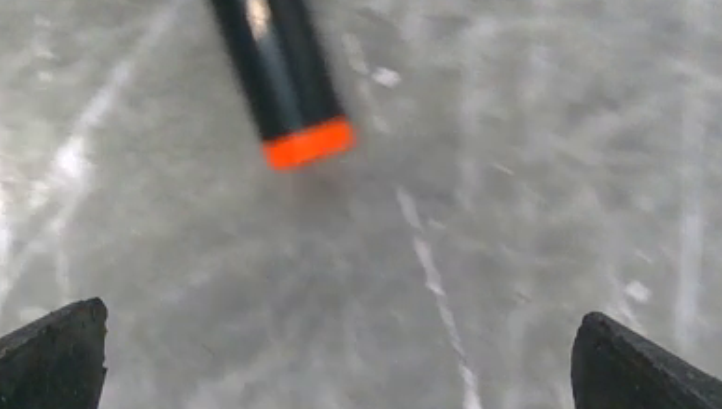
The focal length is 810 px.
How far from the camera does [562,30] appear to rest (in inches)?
13.23

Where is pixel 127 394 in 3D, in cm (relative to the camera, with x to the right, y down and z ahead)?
(-8.6, 7.0, 29.5)

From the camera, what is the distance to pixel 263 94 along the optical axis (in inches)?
11.00

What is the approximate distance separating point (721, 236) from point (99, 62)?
0.270 meters

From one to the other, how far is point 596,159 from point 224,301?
6.49 inches

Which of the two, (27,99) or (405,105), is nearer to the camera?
(27,99)

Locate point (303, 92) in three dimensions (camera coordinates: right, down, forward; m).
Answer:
(-0.020, -0.038, 0.280)

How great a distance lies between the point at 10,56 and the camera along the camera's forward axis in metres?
0.284

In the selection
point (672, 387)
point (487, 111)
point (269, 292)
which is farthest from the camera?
point (487, 111)

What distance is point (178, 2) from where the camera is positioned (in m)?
0.298

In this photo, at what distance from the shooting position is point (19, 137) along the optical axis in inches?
11.24

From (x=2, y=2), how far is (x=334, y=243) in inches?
5.78

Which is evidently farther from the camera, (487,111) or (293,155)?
(487,111)

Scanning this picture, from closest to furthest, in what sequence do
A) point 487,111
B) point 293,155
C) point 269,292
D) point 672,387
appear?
point 672,387
point 293,155
point 269,292
point 487,111

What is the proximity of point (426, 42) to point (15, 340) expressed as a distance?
23.2 centimetres

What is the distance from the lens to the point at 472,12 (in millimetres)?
326

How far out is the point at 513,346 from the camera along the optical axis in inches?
13.09

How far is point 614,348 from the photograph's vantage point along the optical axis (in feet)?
0.405

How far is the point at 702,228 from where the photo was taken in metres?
0.354

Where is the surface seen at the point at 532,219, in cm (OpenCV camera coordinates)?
(7.1, 0.6, 33.4)

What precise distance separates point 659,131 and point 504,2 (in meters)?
0.089

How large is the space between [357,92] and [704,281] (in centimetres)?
17.7
